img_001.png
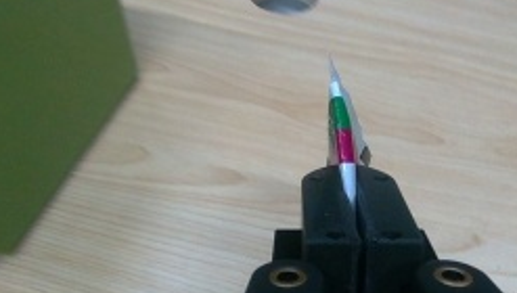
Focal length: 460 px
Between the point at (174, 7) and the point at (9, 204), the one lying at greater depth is the point at (174, 7).
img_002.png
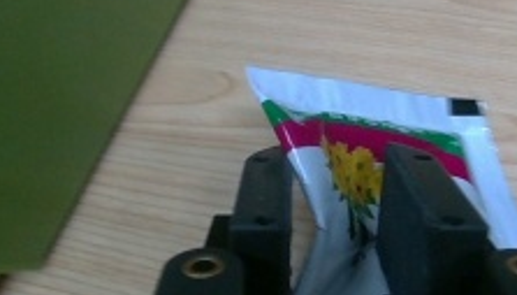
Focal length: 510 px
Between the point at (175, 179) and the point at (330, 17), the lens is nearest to the point at (175, 179).
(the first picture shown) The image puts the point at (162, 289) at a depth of 18.7 centimeters.
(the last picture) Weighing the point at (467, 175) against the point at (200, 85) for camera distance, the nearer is the point at (467, 175).
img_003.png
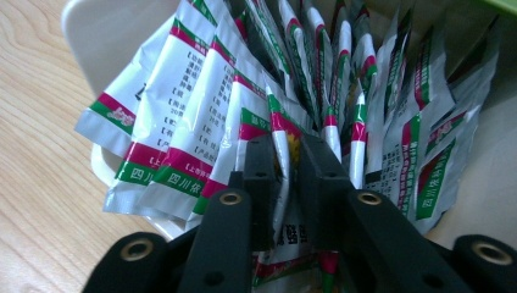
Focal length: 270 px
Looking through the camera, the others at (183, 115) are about 10.2 centimeters away.
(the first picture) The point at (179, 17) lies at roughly 31.1 centimeters from the camera.
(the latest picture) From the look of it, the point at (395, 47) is 12.1 centimeters from the camera.
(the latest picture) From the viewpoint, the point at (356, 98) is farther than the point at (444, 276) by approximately 5.6 centimeters.
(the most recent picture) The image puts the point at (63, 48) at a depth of 22.1 centimeters.
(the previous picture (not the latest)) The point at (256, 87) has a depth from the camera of 13.9 centimeters.
